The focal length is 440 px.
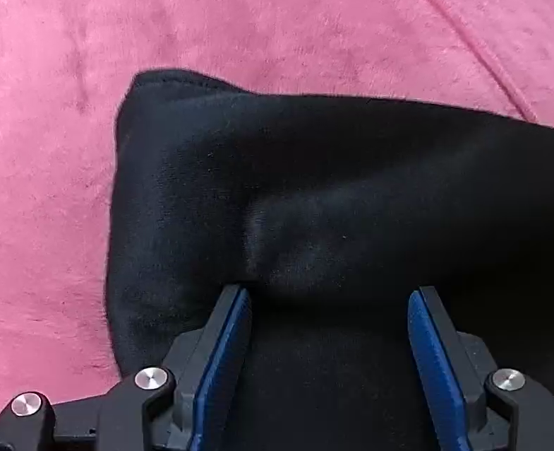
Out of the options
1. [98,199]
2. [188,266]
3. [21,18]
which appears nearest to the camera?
[188,266]

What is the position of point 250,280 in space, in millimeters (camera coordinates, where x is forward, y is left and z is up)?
(125, 8, -16)

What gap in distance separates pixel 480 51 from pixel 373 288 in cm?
25.4

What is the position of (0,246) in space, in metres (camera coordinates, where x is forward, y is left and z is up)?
(0.161, 0.121, -0.012)

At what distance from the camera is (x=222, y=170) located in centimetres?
12.6

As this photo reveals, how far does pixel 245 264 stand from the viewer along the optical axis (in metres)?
0.125

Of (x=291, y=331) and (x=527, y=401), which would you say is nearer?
(x=527, y=401)

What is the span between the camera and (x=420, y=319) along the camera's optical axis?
0.341 ft

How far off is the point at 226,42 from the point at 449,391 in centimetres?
21.9

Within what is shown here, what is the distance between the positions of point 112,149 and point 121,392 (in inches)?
5.57

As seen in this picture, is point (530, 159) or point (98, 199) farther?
point (98, 199)

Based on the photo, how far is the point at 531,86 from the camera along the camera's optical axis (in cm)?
28.5

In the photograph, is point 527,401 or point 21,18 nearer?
point 527,401

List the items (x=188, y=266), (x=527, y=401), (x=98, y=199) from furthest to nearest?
1. (x=98, y=199)
2. (x=188, y=266)
3. (x=527, y=401)

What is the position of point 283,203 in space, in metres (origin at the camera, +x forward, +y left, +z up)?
(0.128, -0.002, 0.007)

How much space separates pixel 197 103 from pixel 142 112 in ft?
0.079

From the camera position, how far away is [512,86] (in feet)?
0.908

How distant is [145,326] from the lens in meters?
0.127

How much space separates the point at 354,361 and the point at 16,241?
0.145 m

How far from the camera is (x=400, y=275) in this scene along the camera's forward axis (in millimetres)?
129

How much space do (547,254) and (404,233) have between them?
0.075m

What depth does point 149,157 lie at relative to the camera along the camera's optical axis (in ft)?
0.432

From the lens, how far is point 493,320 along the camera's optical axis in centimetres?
15.5
